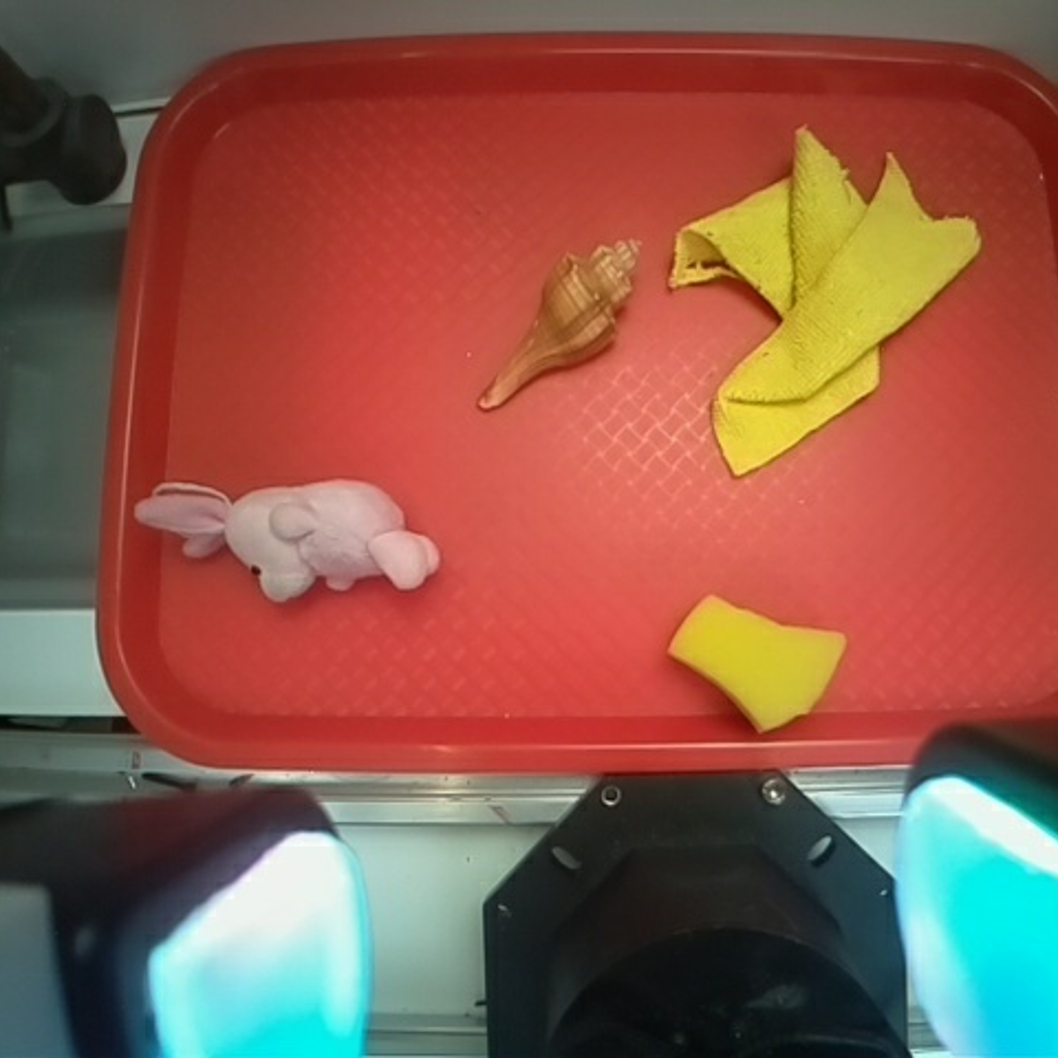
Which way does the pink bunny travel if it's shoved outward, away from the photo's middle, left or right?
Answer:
left
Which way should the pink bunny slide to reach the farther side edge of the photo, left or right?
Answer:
right
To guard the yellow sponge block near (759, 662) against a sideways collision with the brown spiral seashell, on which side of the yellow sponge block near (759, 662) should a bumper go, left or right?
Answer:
left
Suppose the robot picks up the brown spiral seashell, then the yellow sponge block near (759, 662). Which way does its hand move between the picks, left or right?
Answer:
right
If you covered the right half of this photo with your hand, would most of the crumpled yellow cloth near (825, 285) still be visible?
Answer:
no
